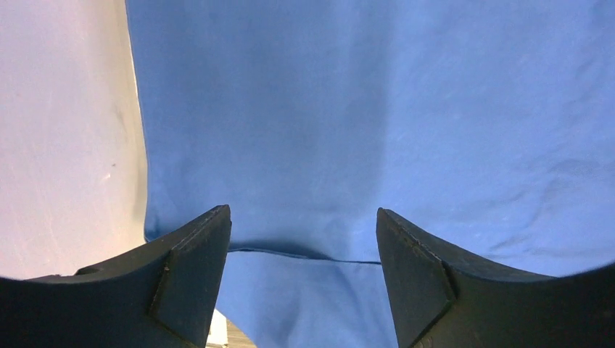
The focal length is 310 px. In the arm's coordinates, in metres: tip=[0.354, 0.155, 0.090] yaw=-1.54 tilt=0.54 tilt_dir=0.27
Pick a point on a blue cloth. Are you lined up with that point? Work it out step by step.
Blue cloth: at (333, 109)
Spot straight below the gripper: (318, 165)
Offset right in the image ≈ 0.010 m
Offset up in the image ≈ 0.040 m
Image right, in the arm's axes = (cos(yaw), sin(yaw)) = (cos(-1.54), sin(-1.54)) = (0.031, -1.000)
Image up, in the arm's axes = (-sin(yaw), cos(yaw)) = (1.000, 0.031)
Move = offset right * image right + offset up * image up = 0.010 * (0.031, -1.000) + 0.040 * (1.000, 0.031) = (0.040, -0.009) m
New position = tip + move = (0.354, 0.155) + (0.040, -0.009) = (0.394, 0.146) m
Distance to move = sqrt(0.040^2 + (-0.009)^2) = 0.041 m
Lined up (within 0.02 m)? 0.041 >= 0.02, so no
